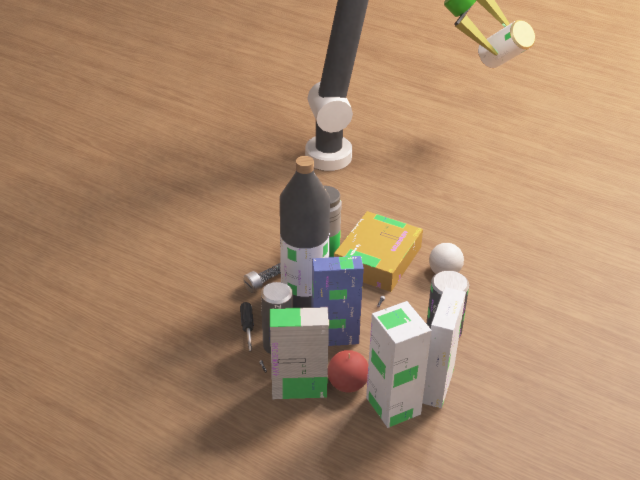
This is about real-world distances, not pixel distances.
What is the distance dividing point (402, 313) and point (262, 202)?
624mm

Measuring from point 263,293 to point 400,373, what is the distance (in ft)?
0.91

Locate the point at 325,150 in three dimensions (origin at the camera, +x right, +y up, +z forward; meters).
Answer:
(0.012, 0.198, 2.065)

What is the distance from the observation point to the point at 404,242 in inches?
71.43

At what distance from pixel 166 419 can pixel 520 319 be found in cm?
66.8

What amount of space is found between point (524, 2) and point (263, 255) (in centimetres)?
135.0

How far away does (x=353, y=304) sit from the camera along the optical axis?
1.61 metres

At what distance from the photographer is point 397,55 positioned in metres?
2.48

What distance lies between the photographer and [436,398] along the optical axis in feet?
5.08

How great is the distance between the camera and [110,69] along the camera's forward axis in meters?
2.41

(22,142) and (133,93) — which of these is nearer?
(22,142)

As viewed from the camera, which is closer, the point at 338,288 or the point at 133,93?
the point at 338,288

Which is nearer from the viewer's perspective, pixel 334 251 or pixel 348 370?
pixel 348 370

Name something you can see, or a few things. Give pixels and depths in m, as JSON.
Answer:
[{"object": "screwdriver", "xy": [247, 321], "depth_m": 1.682}, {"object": "box", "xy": [397, 363], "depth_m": 1.432}]

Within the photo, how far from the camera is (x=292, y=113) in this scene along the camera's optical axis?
88.90 inches

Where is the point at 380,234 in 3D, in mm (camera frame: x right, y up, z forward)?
(119, 11, 1832)

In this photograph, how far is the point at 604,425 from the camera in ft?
5.04

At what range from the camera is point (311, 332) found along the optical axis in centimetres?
147.2
